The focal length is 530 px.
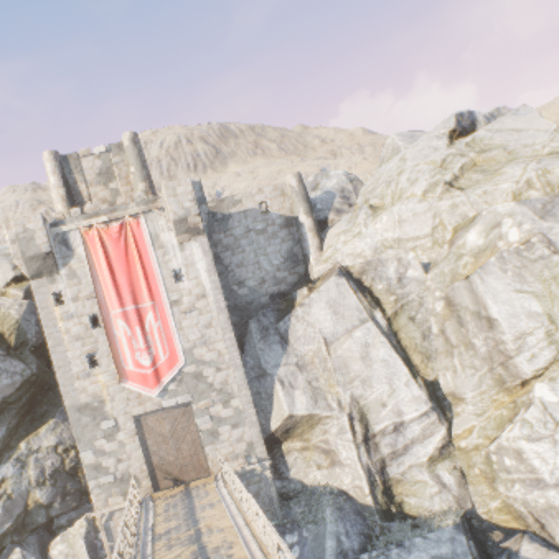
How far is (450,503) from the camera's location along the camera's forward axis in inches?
904

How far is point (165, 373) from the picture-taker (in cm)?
2541

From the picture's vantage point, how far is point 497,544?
21345mm

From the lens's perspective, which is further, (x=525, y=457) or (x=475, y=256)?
(x=475, y=256)

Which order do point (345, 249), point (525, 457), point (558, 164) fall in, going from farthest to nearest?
point (345, 249) → point (558, 164) → point (525, 457)

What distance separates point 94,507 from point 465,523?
16.9 meters

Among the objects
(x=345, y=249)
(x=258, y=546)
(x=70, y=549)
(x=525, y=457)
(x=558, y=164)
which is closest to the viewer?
(x=258, y=546)

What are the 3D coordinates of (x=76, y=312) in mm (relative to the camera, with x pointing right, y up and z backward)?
(-10057, -1651, -25038)

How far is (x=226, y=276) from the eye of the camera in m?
30.1

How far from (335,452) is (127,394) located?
1064 centimetres

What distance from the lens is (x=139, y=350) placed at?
25202 millimetres

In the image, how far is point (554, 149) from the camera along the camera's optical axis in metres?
27.6

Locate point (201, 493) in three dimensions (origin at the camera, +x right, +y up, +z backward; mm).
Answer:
(-3477, -9613, -22201)

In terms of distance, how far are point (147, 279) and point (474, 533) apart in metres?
18.6

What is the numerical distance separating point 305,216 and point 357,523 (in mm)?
16649

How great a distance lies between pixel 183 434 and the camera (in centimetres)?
2541

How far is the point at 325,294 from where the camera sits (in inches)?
1136

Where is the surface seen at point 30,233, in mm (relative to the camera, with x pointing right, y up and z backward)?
(-12043, 2176, -24721)

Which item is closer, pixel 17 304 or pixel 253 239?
pixel 17 304

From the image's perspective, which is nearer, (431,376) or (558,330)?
(558,330)

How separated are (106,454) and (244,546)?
39.5 ft

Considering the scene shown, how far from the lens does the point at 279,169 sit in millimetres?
78684

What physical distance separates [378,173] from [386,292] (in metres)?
8.51
